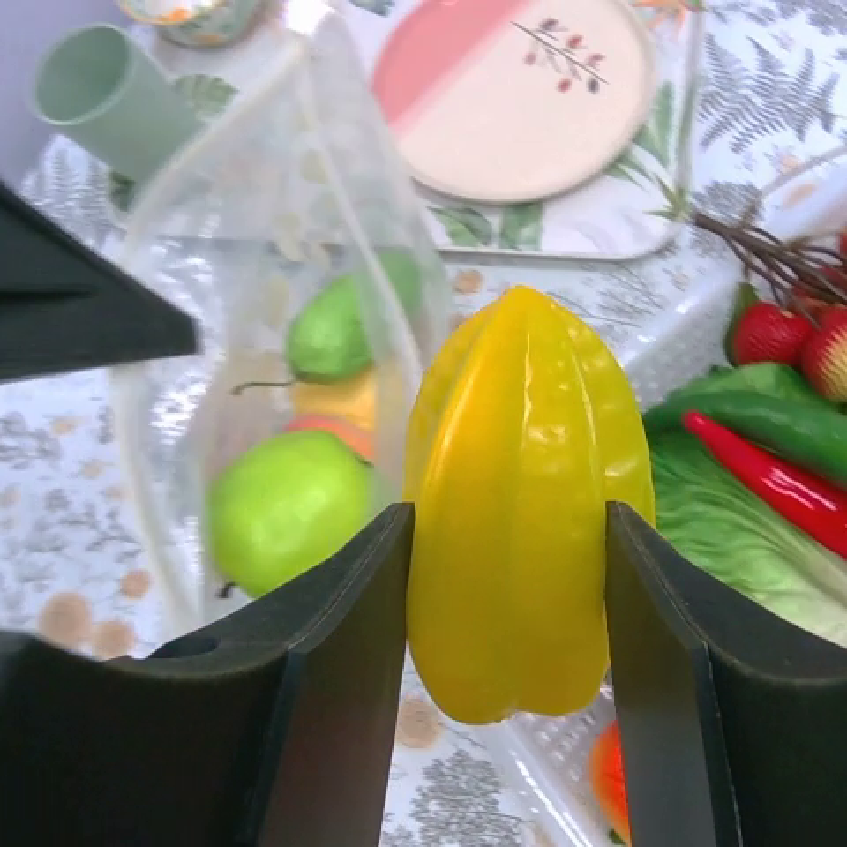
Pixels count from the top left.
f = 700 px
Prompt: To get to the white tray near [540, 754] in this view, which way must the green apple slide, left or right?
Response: right

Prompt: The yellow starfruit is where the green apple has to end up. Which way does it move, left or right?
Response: right

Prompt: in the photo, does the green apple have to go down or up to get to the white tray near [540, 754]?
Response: down

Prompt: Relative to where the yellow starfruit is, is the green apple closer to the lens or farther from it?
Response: farther

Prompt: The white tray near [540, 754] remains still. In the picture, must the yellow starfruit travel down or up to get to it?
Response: down

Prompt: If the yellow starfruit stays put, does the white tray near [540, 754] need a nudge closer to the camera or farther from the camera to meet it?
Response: closer

